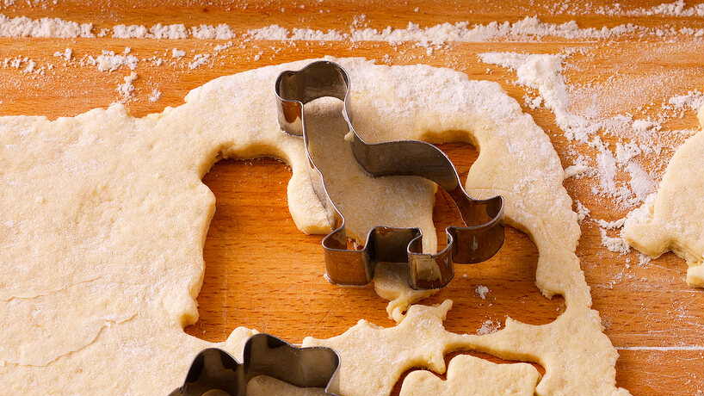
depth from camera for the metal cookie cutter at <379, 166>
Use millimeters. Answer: 372 mm
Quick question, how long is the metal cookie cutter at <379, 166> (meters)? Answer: 0.068 m
